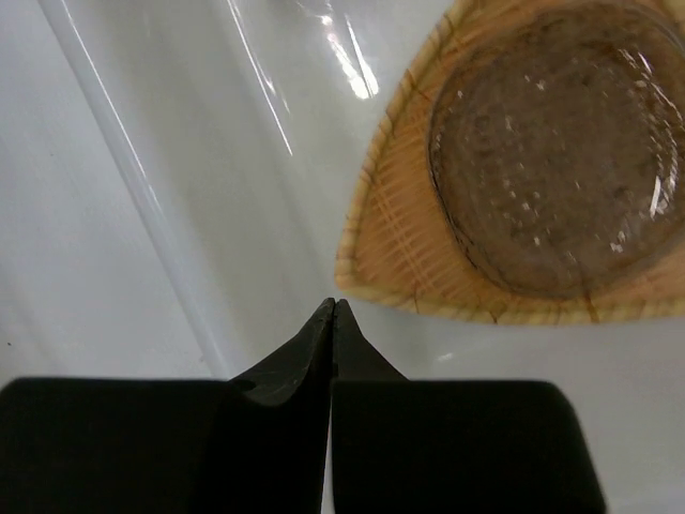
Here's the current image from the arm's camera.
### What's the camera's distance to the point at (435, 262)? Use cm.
It's about 24.1 centimeters away.

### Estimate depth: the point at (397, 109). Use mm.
Estimated at 221 millimeters.

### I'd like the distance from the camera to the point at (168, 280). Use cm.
29.6 centimeters.

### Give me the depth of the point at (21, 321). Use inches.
Maybe 12.3 inches.

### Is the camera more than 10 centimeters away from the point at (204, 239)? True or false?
True.

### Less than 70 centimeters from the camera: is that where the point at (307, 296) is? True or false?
True.

